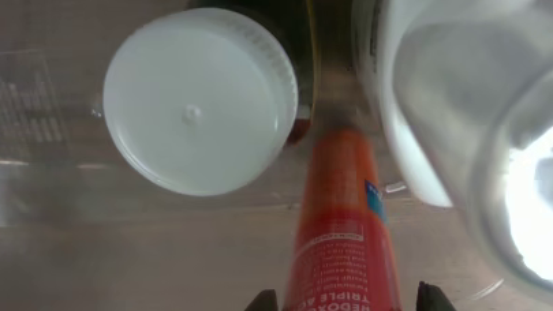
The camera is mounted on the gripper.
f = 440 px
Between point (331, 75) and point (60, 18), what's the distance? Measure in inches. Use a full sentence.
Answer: Measured point to point, point (331, 75) and point (60, 18) are 4.4 inches apart.
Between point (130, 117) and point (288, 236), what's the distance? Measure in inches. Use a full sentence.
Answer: Measured point to point, point (130, 117) and point (288, 236) are 5.8 inches apart.
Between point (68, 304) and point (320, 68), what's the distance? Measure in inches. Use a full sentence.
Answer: Measured point to point, point (68, 304) and point (320, 68) are 7.0 inches apart.
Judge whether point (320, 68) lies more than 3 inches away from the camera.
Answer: yep
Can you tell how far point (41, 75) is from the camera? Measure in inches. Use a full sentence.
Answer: Along the camera's viewing axis, point (41, 75) is 7.8 inches out.
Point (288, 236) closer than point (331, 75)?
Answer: nope
